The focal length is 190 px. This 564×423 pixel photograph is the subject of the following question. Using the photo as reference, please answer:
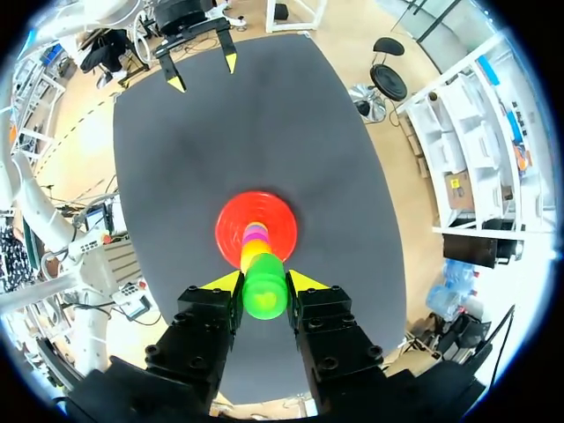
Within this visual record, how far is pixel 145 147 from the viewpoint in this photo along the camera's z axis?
0.387m

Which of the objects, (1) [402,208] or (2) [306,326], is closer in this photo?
(2) [306,326]

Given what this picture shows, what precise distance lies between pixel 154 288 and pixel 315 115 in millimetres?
596

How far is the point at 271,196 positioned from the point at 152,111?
1.335 feet

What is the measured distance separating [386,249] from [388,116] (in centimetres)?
135.0

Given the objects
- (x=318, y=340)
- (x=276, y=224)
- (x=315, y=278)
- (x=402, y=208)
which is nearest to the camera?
(x=318, y=340)

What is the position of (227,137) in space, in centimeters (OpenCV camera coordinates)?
(-9.9, -15.5, 39.8)

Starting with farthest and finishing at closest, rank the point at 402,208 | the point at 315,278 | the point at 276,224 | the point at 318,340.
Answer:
the point at 402,208 > the point at 315,278 > the point at 276,224 > the point at 318,340

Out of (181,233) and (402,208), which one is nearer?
(181,233)

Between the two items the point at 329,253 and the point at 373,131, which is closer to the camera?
the point at 329,253

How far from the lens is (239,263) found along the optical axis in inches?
14.18

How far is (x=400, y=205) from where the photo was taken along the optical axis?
3.853 ft

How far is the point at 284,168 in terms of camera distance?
402 millimetres

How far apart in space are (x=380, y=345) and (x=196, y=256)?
24.29 inches

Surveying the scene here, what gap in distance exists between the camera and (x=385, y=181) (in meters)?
0.411

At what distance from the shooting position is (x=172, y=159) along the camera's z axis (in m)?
0.390

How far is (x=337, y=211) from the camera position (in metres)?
0.404

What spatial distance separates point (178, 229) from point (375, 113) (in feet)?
5.072

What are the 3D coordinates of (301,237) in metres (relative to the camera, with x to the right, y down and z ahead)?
(0.066, 0.069, 0.398)

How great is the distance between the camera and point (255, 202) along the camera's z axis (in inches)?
14.67

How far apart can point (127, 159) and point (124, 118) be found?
148 millimetres

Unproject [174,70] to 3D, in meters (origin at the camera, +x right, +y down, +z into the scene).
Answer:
(-0.162, -0.226, 0.217)

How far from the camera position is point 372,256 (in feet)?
1.326
